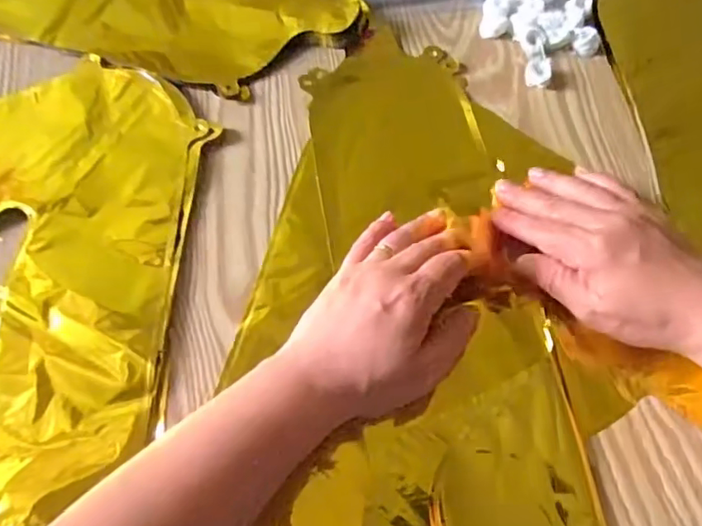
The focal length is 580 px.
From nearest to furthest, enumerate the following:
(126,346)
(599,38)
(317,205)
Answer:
(126,346)
(317,205)
(599,38)

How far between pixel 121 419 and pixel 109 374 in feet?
0.091

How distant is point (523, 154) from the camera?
41.1 cm

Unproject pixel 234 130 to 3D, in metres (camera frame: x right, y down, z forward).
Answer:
(-0.084, -0.097, 0.437)

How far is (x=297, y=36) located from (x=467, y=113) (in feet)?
0.484

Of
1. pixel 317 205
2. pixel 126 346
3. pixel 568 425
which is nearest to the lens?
pixel 568 425

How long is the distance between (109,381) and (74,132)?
0.192 meters

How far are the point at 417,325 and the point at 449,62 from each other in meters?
0.243

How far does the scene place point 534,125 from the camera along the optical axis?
1.402 ft

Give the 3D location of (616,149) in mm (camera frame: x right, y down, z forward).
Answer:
(195, -83, 412)

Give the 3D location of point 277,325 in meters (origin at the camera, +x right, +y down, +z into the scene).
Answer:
(-0.045, 0.040, 0.368)

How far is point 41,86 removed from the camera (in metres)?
0.461

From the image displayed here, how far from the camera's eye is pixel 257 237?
399mm

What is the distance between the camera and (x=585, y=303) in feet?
1.081

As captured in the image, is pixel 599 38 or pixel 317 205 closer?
pixel 317 205

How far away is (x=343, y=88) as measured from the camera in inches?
17.73

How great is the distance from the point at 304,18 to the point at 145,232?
0.694 ft

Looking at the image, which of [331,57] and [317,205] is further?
[331,57]

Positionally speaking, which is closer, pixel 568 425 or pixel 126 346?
pixel 568 425

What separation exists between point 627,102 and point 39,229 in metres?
0.430

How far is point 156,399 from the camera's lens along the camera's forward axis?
13.81 inches

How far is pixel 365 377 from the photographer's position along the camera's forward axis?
0.303m

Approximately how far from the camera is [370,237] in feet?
1.225
